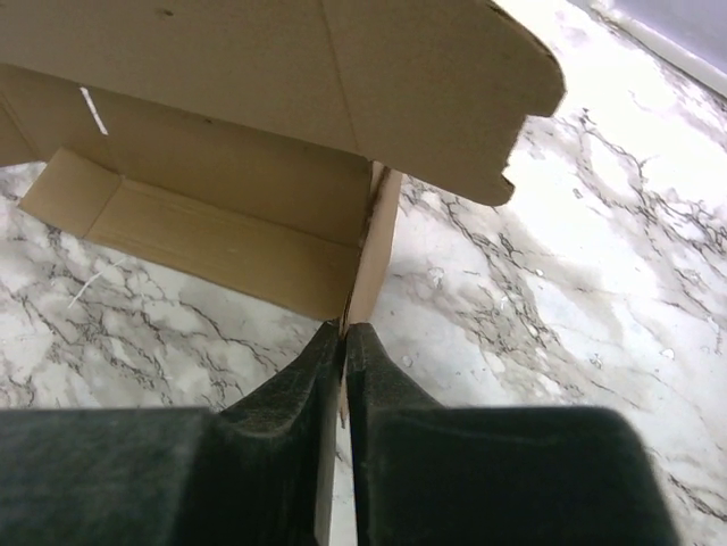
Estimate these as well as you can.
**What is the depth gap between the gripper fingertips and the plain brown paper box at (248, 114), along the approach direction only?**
Approximately 4.8 centimeters

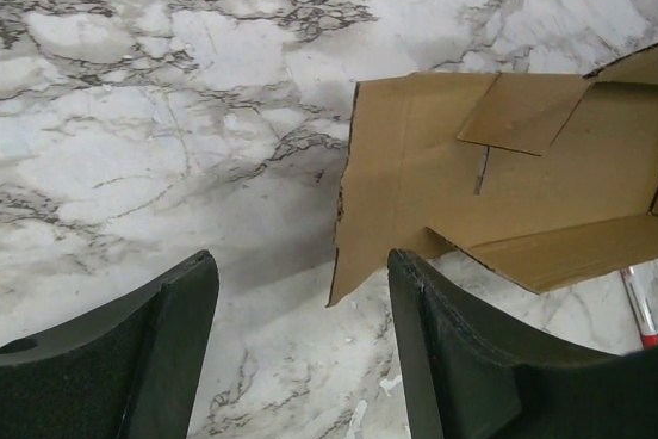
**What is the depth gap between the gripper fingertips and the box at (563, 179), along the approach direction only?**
Approximately 9.9 centimeters

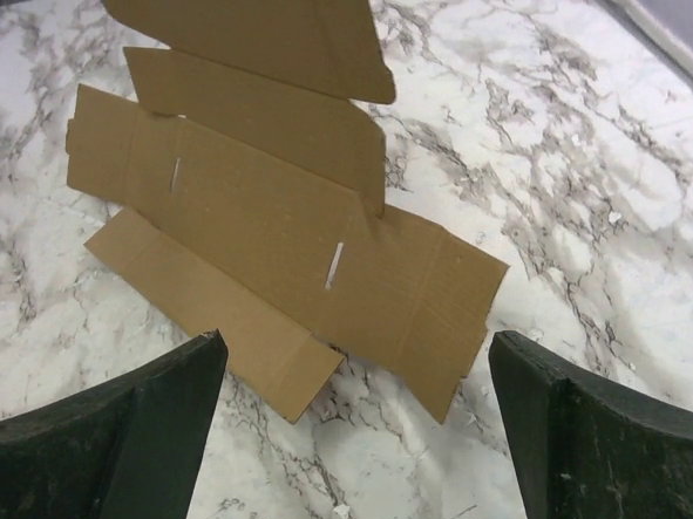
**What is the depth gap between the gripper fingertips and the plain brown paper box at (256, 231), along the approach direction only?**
Approximately 13.8 centimeters

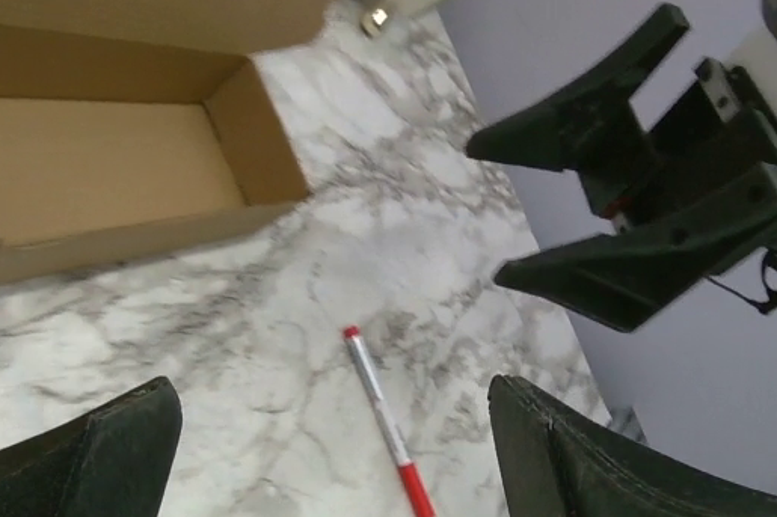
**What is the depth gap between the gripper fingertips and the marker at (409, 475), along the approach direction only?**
Approximately 9.1 centimeters

